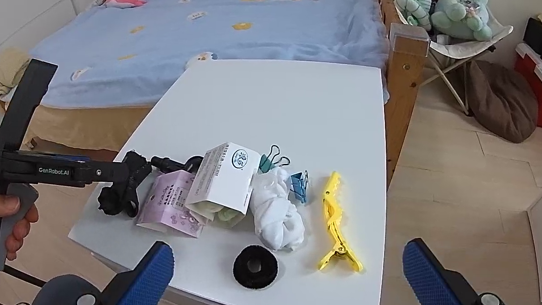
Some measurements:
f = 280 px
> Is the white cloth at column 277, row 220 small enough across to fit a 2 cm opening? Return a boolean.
False
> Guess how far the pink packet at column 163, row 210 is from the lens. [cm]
24.3 cm.
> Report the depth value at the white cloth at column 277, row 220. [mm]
218 mm.
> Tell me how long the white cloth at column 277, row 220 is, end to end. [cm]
6.9 cm.
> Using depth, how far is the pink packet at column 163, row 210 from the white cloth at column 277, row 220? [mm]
113 mm.
